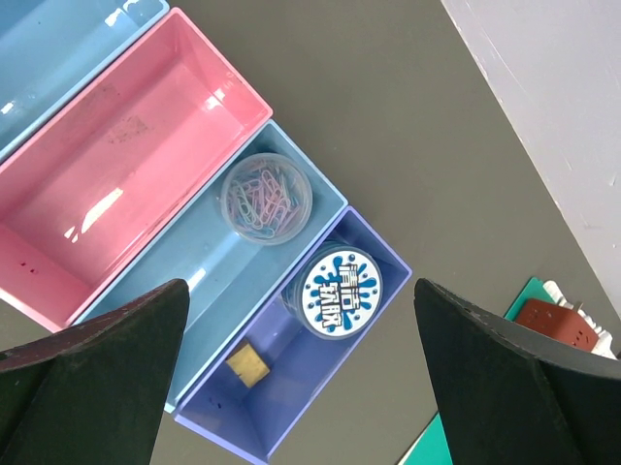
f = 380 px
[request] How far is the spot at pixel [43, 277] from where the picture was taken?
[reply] 8.7 inches
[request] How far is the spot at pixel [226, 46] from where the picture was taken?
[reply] 10.9 inches
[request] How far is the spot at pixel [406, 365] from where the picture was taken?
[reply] 14.7 inches
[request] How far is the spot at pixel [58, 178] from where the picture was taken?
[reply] 9.7 inches
